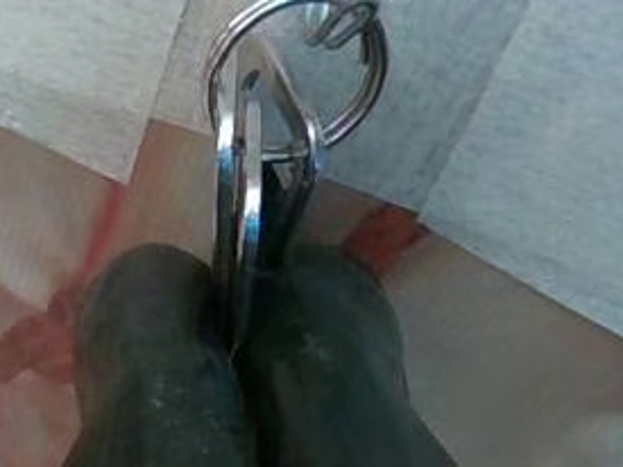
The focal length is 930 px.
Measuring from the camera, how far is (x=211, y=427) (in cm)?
6.9

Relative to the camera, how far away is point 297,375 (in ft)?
0.27

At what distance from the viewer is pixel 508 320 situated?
0.367 ft

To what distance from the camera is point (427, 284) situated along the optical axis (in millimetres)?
111

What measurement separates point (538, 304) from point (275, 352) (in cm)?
3.6

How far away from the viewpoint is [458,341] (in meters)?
0.12

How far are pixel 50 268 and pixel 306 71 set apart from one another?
1.85 inches

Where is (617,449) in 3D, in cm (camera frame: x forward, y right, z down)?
(12.1, 3.7, 2.7)

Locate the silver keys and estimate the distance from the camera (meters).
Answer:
[252, 175], 0.099 meters

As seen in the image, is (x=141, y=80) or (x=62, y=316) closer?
(x=141, y=80)

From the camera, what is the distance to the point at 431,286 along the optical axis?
4.36 inches

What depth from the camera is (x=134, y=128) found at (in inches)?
4.21

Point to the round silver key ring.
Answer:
(300, 73)

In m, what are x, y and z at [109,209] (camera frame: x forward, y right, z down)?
(0.115, -0.026, -0.003)

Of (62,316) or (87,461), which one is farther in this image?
(62,316)

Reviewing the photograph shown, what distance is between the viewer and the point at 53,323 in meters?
0.13

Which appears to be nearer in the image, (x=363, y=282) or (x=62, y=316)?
(x=363, y=282)

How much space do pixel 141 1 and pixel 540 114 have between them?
0.04 m

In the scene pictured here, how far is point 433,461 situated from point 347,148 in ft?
0.14
